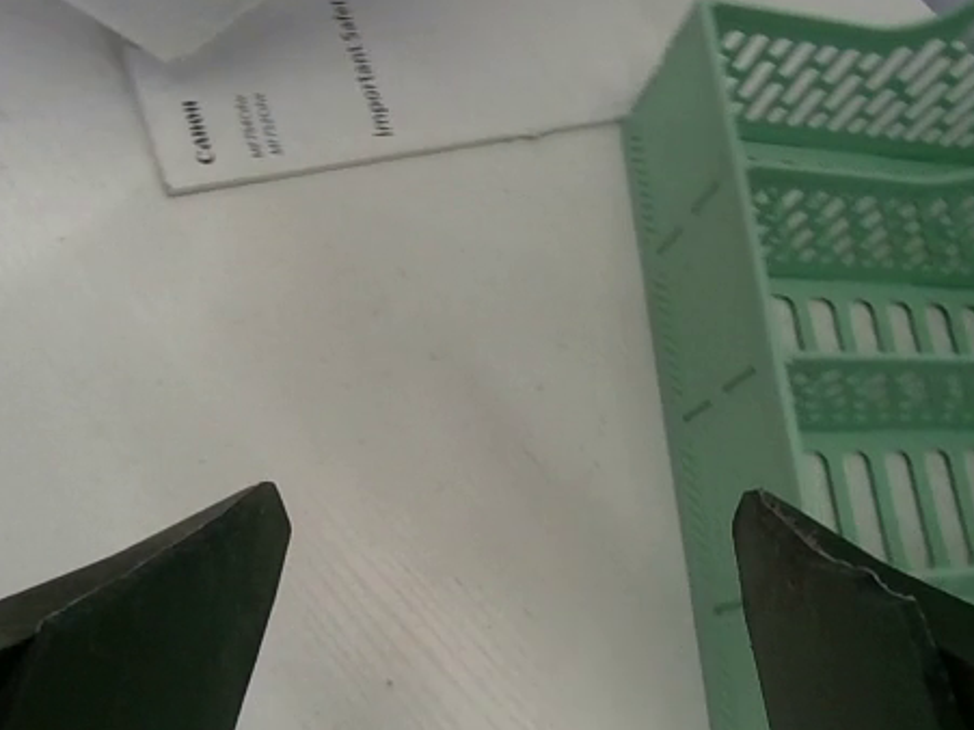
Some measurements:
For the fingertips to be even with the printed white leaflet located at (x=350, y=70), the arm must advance 0.28 m.
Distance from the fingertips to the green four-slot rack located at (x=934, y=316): 0.37 m.
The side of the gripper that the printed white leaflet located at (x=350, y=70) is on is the left.
